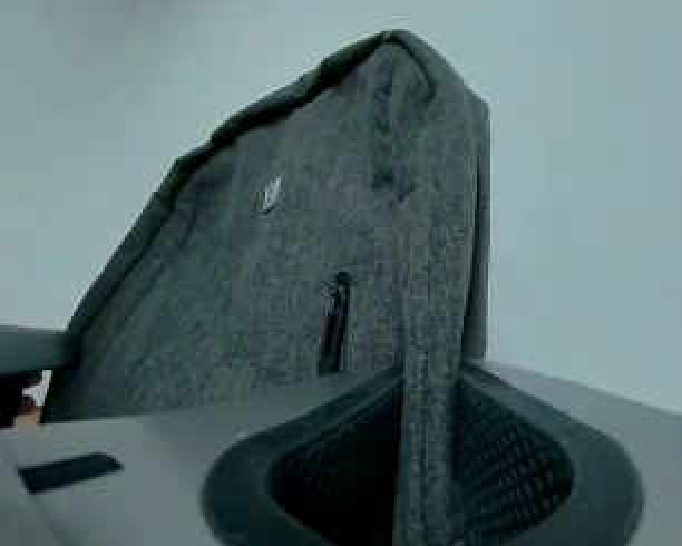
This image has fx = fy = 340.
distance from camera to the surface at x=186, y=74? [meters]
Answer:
1.003 m
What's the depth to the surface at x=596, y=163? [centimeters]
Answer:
35.0 cm
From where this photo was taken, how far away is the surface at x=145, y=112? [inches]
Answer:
45.1 in
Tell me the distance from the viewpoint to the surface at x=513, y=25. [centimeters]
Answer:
41.0 cm
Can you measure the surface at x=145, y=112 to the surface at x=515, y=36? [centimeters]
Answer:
127.7 cm
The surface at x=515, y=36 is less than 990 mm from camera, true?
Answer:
Yep
